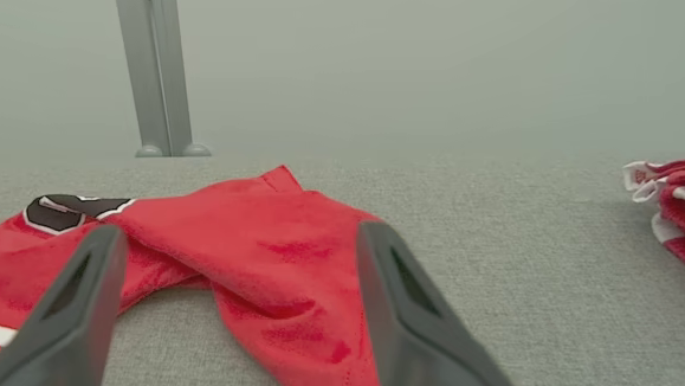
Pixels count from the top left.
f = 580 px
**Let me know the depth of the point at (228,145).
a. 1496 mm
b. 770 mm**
b

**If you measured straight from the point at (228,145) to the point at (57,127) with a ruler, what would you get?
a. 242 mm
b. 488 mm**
a

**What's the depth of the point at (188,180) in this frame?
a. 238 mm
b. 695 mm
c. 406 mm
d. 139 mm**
c

